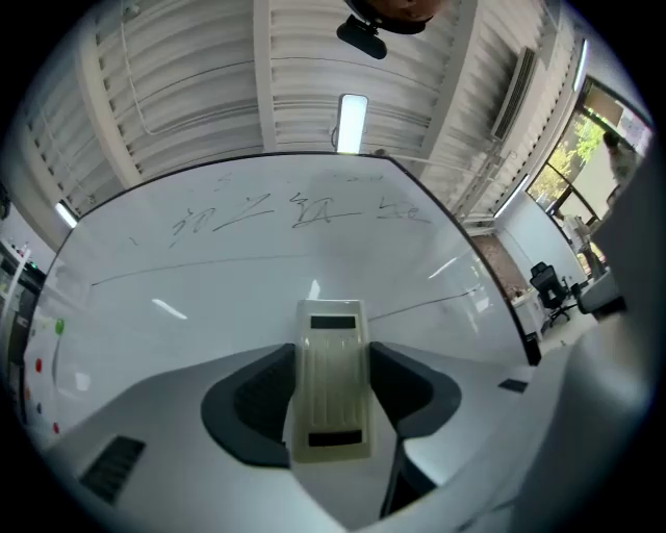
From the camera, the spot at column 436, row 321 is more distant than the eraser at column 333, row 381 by 6.1 centimetres.
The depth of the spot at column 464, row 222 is 263.4 centimetres.
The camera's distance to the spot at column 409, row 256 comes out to 20.8 centimetres.
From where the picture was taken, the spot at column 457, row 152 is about 158.5 centimetres away.
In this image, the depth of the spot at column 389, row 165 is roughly 40.7 centimetres.
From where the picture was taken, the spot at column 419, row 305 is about 16.7 centimetres away.
